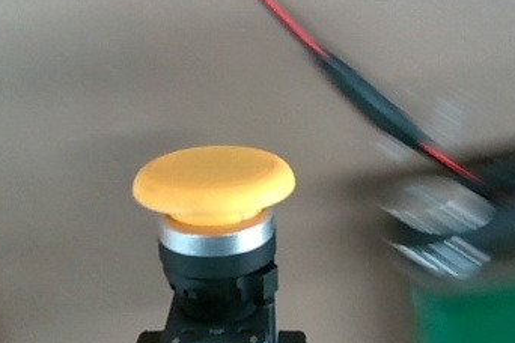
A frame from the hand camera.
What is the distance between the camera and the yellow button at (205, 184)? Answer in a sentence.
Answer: Looking through the camera, the yellow button at (205, 184) is about 13.5 centimetres away.
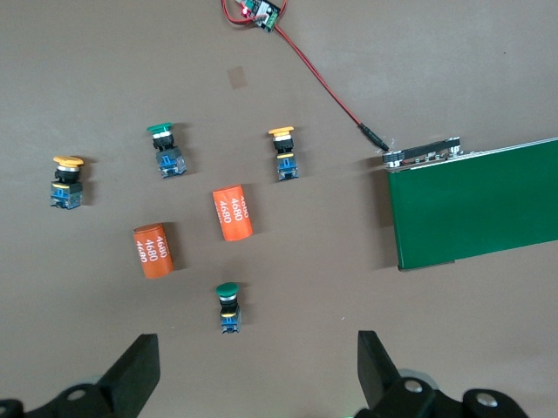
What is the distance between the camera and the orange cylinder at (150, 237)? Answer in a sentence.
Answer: Looking through the camera, the orange cylinder at (150, 237) is about 52.3 centimetres away.
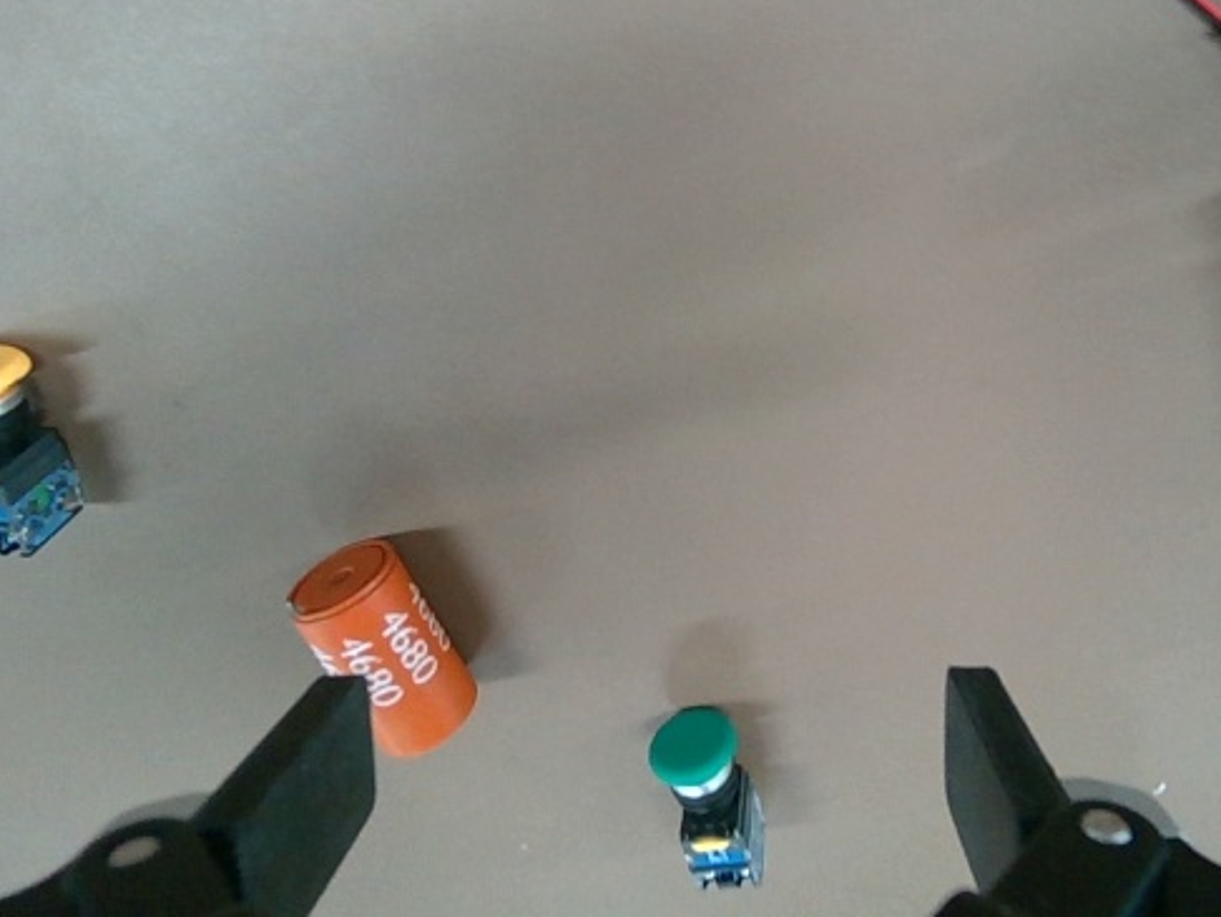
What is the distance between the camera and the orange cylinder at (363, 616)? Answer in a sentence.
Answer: Looking through the camera, the orange cylinder at (363, 616) is about 37.3 centimetres away.
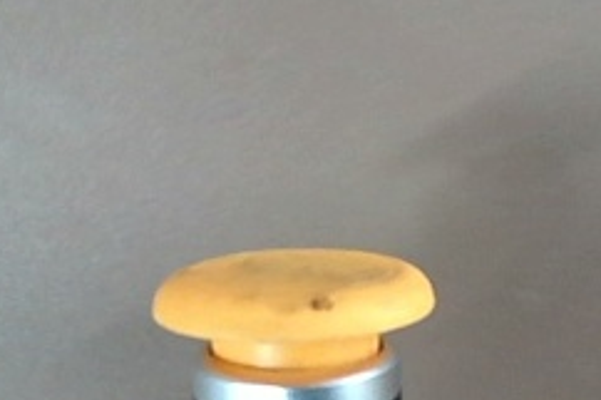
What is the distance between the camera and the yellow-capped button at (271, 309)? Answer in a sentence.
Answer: Looking through the camera, the yellow-capped button at (271, 309) is about 12.7 centimetres away.
